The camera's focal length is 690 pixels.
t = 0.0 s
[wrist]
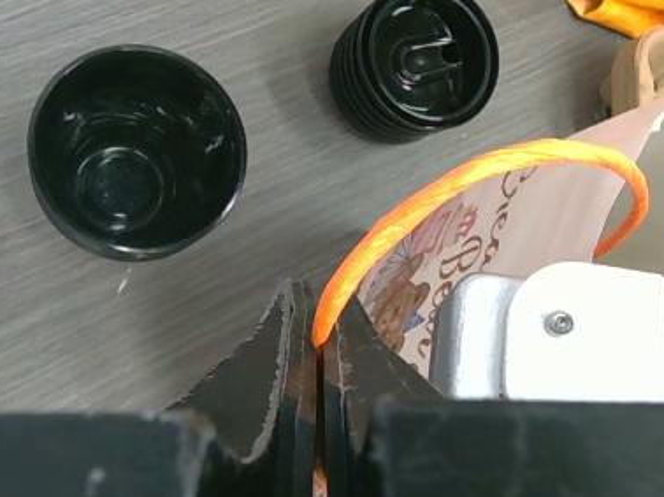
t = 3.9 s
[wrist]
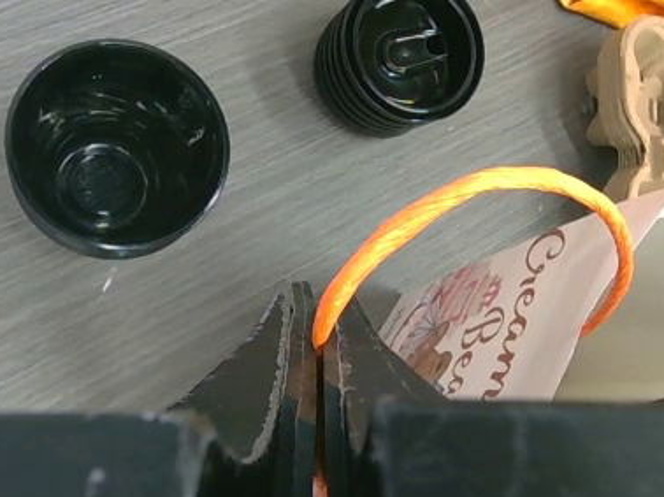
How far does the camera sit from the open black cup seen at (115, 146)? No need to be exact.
36 cm
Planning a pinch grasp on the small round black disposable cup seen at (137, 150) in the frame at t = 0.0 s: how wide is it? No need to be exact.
9 cm
